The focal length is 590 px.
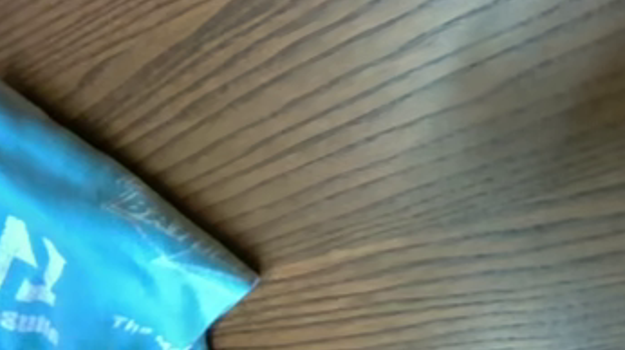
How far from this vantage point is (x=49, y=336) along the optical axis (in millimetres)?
298

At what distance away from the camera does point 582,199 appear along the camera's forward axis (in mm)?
222

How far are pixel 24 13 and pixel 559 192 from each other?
0.850 ft

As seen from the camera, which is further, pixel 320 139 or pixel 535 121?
pixel 320 139

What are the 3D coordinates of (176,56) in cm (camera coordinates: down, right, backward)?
(-5.2, -5.9, -27.5)

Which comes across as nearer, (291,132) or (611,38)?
(611,38)

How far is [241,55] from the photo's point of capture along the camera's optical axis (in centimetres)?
26.3

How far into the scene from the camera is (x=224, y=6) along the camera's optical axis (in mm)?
259

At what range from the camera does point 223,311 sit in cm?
28.2

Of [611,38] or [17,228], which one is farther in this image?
[17,228]

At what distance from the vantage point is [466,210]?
24.3 centimetres

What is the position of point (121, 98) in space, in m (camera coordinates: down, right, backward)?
(-0.036, -0.088, -0.294)

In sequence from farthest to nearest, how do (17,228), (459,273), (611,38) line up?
(17,228), (459,273), (611,38)

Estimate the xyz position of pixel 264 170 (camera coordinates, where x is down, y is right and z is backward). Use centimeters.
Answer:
(-0.2, -2.1, -27.5)

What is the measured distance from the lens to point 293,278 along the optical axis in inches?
11.31

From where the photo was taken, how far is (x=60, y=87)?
12.03 inches

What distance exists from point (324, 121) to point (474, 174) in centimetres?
6.8

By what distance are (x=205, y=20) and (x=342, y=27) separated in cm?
6.3

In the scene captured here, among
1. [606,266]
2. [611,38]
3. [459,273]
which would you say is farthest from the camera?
[459,273]

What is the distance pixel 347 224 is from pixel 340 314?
48mm

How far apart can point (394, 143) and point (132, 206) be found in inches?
4.81

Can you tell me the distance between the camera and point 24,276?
0.292 m

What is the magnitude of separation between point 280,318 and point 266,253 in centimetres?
3.6
